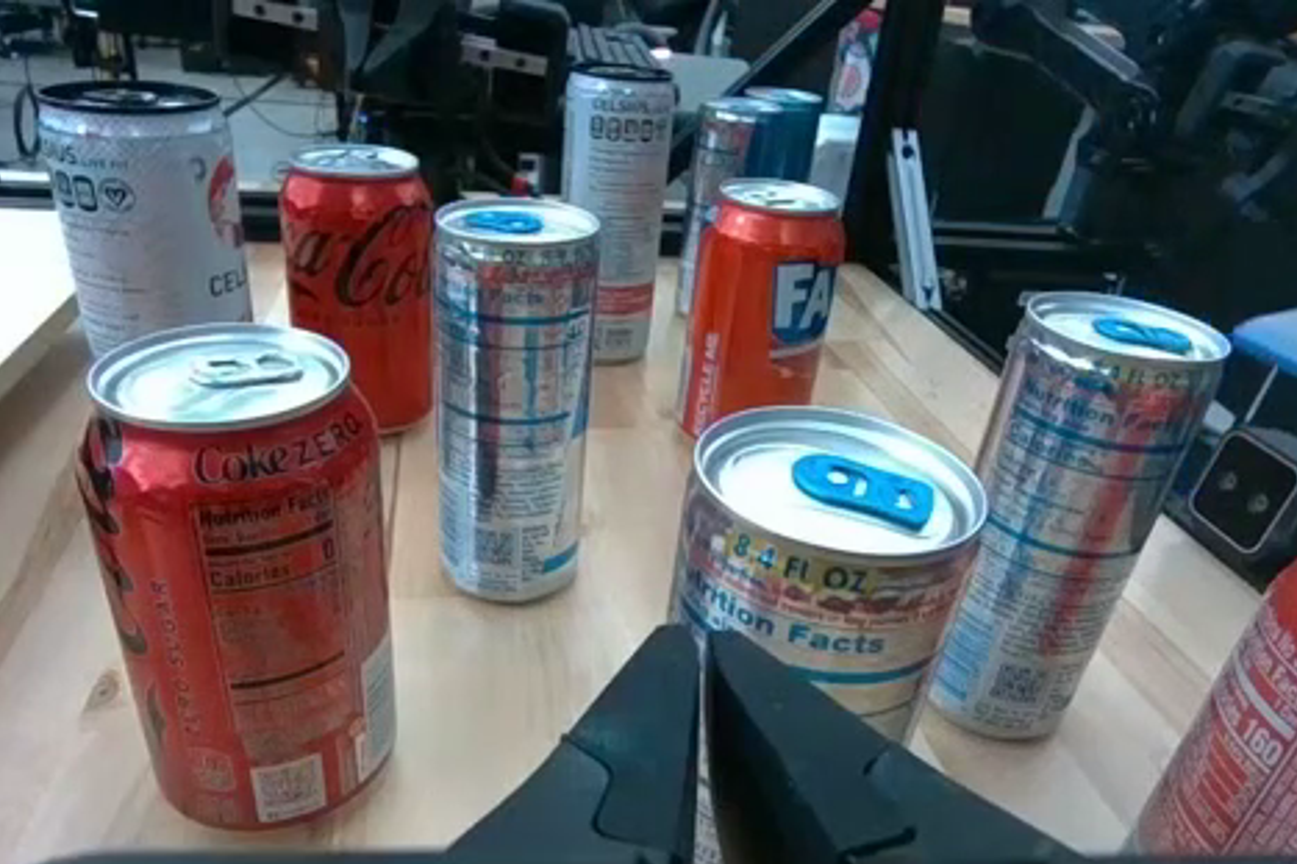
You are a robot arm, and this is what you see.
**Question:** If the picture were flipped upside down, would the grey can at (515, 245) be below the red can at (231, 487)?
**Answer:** Yes

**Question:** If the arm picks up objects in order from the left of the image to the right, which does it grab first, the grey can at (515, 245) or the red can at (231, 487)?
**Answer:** The red can

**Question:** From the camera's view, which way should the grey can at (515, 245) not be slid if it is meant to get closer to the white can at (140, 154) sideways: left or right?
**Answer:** Right

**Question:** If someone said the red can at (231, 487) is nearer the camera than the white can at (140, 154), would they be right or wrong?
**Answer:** Right

